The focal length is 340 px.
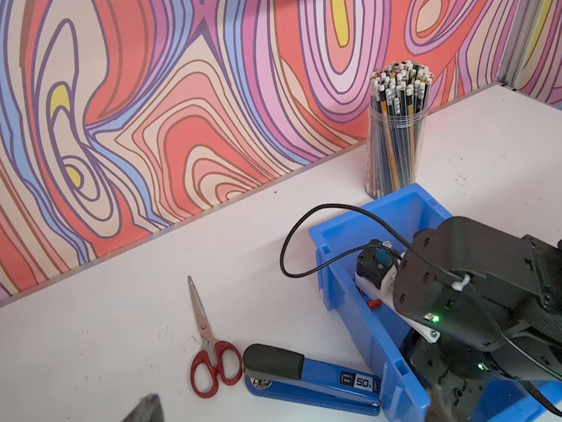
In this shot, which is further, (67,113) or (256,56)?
(256,56)

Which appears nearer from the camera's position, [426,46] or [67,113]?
[67,113]

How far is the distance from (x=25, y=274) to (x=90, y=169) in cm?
19.9

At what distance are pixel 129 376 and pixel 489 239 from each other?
0.424 meters

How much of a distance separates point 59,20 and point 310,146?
1.394ft

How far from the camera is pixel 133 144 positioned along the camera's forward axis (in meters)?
0.524

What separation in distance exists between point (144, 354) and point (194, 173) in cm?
28.6

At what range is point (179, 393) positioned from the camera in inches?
15.48

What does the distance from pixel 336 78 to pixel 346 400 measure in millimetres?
500

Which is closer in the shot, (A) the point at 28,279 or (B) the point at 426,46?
(A) the point at 28,279

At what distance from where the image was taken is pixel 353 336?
0.400 meters

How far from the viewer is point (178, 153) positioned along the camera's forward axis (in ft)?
1.850

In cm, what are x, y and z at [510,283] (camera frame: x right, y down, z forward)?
(12.8, 3.8, 18.2)

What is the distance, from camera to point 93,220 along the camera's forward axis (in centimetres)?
55.5

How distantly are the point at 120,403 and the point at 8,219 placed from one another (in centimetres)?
30.3

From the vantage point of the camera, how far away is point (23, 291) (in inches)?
21.92

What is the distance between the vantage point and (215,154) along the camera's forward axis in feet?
1.947

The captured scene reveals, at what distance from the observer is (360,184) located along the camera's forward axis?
603mm

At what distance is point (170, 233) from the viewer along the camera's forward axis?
23.21 inches

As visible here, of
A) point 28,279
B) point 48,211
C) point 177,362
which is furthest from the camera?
point 28,279

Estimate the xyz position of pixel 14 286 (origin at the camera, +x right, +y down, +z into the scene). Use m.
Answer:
(-0.430, 0.115, 0.549)

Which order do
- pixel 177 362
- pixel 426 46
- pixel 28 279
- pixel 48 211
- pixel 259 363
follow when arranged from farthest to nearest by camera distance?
pixel 426 46 → pixel 28 279 → pixel 48 211 → pixel 177 362 → pixel 259 363

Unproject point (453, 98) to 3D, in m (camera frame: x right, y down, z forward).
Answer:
(0.401, -0.243, 0.776)
